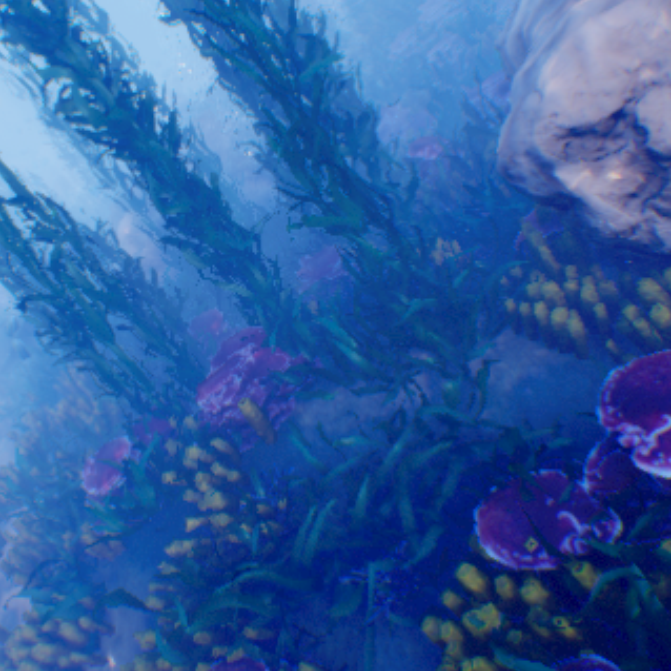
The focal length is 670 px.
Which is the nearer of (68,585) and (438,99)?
(68,585)

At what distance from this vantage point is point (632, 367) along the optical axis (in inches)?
197

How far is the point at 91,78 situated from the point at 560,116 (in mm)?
4932

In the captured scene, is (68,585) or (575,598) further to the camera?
(68,585)

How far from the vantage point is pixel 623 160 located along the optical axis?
623 cm

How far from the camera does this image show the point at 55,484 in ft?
32.9

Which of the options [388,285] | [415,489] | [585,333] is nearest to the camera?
[415,489]

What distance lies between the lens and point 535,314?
23.1 ft

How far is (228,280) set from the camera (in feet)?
30.2

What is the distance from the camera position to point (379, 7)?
66.4 feet

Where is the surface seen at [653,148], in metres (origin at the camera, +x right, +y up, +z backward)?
(2.59, 1.62, -6.08)

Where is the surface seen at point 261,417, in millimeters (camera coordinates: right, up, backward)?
(-902, -903, -7802)

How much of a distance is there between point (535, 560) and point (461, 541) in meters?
1.35

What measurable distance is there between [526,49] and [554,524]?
489cm

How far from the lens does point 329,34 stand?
22.7m

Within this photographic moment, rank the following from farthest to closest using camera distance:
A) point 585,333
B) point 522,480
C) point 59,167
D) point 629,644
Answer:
point 59,167
point 585,333
point 522,480
point 629,644

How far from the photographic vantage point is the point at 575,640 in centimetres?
462

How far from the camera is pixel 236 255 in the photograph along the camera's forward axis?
336 inches

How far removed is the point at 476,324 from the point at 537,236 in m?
1.16

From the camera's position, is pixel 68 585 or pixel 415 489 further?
pixel 68 585

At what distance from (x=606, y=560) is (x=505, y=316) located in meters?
2.87

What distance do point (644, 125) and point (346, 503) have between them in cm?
431

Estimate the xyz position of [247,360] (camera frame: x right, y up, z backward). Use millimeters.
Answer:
(-1089, -265, -7903)
